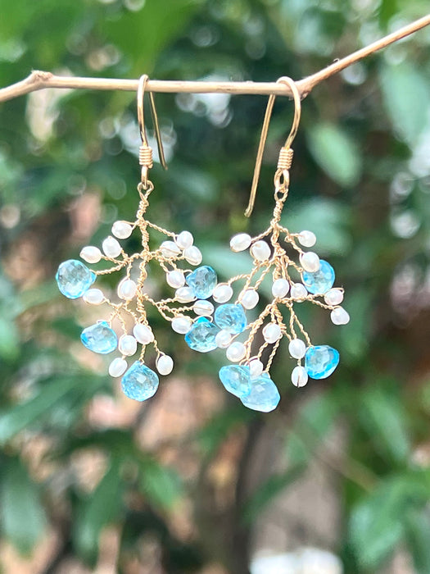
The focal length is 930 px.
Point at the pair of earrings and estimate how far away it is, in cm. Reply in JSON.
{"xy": [205, 286], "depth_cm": 13.5}
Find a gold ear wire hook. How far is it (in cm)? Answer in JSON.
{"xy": [284, 149], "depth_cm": 13.4}
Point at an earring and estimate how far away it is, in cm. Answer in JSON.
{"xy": [282, 289], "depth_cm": 13.1}
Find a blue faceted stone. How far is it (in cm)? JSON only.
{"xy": [74, 278], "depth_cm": 13.3}
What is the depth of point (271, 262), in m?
0.132
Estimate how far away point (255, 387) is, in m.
0.131
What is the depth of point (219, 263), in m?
0.202
